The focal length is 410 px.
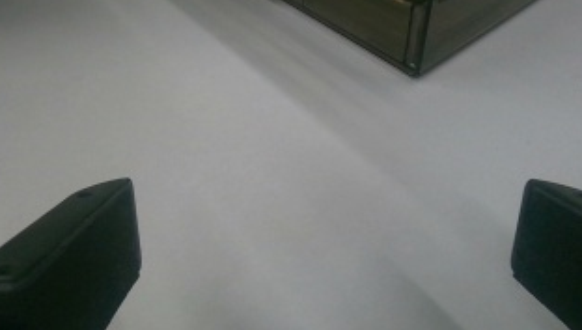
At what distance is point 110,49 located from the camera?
0.220 m

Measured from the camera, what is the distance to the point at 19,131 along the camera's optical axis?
0.182 metres

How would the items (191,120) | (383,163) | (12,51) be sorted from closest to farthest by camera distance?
1. (383,163)
2. (191,120)
3. (12,51)

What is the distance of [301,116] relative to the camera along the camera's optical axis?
173mm

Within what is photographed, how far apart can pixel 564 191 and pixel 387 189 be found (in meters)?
0.069

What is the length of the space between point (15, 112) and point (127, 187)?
15.5 centimetres

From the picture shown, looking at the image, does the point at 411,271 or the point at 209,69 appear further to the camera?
the point at 209,69

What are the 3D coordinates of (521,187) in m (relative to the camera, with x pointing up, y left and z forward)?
(-0.008, -0.079, 0.141)

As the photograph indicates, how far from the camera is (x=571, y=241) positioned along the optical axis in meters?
0.075

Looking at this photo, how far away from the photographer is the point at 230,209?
146 millimetres

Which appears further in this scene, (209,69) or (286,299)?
(209,69)

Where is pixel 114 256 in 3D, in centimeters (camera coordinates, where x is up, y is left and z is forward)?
(-1.7, 3.2, 7.3)

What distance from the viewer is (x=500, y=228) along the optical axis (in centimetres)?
13.3

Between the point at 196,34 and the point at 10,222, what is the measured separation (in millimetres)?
130

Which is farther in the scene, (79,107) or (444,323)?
(79,107)

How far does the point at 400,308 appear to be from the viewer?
119 millimetres

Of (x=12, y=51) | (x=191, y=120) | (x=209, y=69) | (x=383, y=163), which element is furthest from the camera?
(x=12, y=51)

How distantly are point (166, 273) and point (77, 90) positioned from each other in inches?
4.66

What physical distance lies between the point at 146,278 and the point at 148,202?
0.031 meters

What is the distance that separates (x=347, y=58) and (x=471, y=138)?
0.230 feet

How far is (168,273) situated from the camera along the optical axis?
132mm

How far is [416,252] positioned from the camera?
0.425 ft

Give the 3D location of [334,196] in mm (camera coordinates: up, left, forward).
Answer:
(-11, -16, 146)
